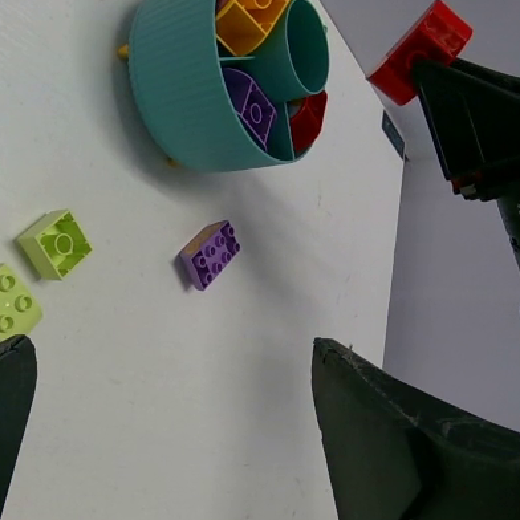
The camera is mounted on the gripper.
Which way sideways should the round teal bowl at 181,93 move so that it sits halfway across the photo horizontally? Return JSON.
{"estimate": "right"}
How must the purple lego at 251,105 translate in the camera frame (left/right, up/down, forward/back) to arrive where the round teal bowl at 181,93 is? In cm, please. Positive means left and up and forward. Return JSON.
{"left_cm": 4.7, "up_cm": 0.5, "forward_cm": -0.9}
